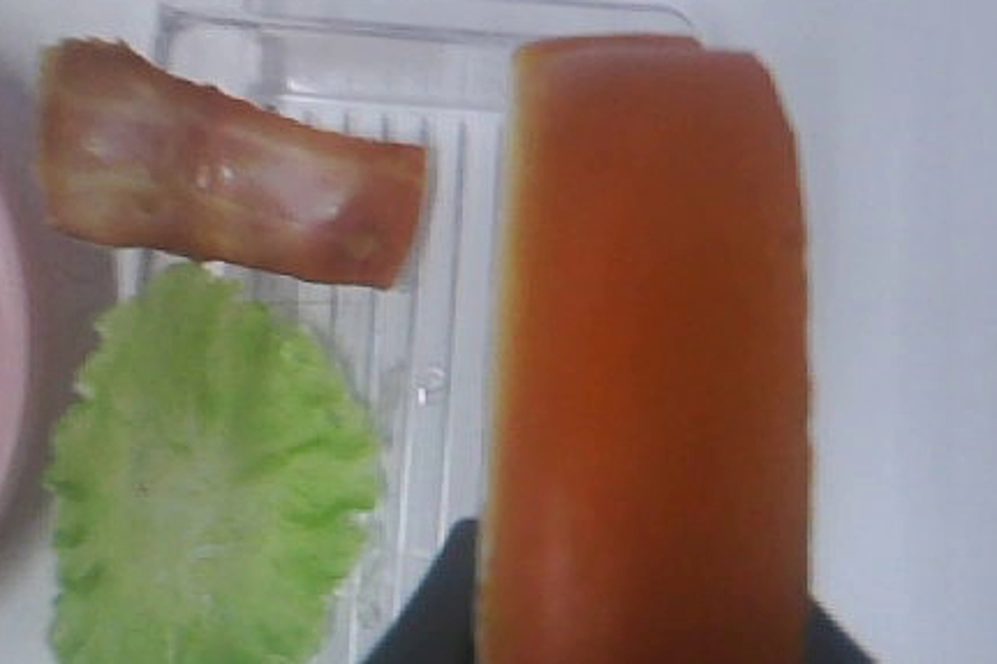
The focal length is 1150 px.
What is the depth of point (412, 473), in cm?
32.1
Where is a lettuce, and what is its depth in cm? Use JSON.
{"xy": [213, 475], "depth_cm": 30.0}
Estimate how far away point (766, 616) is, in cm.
7.4
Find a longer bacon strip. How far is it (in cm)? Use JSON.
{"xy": [156, 160], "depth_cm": 27.0}
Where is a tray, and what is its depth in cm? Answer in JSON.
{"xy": [394, 63], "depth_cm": 32.4}
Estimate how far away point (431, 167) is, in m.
0.33
